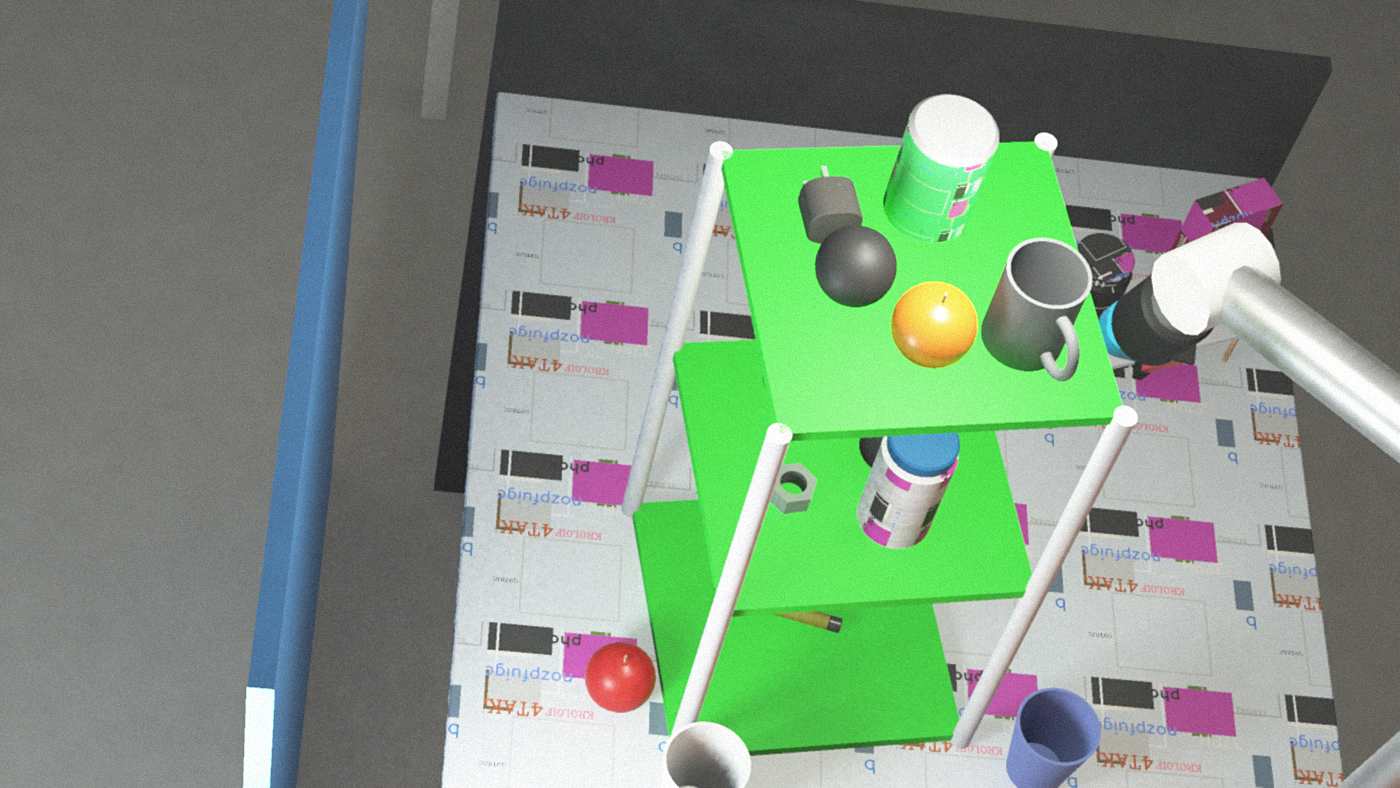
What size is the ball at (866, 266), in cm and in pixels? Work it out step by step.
Actual size ~ 6.6 cm
Edge pixels: (814, 266), (897, 266)
Size in pixels = 897 - 814 = 83 px
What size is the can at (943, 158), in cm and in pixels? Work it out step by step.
Actual size ~ 12.5 cm
Edge pixels: (916, 240), (964, 98)
Size in pixels = sqrt((964 - 916)**2 + (240 - 98)**2) = 150 px
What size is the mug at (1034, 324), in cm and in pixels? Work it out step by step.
Actual size ~ 10.8 cm
Edge pixels: (1022, 371), (1057, 241)
Size in pixels = sqrt((1057 - 1022)**2 + (371 - 241)**2) = 135 px
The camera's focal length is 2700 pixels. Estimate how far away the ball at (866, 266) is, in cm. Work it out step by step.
Depth = focal length * actual size / size in pixels = 2700 * 6.6 / 83 = 214.7 cm
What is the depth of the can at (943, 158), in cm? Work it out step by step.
Depth = focal length * actual size / size in pixels = 2700 * 12.5 / 150 = 225.0 cm
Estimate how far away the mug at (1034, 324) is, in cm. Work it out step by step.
Depth = focal length * actual size / size in pixels = 2700 * 10.8 / 135 = 216.0 cm
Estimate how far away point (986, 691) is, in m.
2.530
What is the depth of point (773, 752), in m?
2.588
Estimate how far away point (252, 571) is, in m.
3.573
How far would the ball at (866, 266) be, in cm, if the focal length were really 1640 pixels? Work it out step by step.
Depth = focal length * actual size / size in pixels = 1640 * 6.6 / 83 = 130.4 cm
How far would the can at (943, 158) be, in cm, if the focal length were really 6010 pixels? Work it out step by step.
Depth = focal length * actual size / size in pixels = 6010 * 12.5 / 150 = 500.8 cm
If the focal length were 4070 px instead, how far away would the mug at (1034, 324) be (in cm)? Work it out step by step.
Depth = focal length * actual size / size in pixels = 4070 * 10.8 / 135 = 325.6 cm
